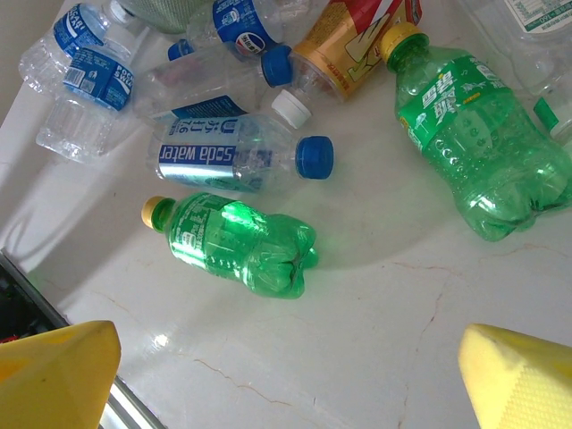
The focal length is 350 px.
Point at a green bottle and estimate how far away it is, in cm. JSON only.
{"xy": [215, 232], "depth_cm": 25.2}
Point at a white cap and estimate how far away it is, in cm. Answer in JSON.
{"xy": [287, 105], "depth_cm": 27.4}
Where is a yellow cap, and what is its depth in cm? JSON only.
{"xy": [399, 31], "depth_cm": 24.4}
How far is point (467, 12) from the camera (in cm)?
27.0
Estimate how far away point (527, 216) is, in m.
0.186
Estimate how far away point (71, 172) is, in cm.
44.3
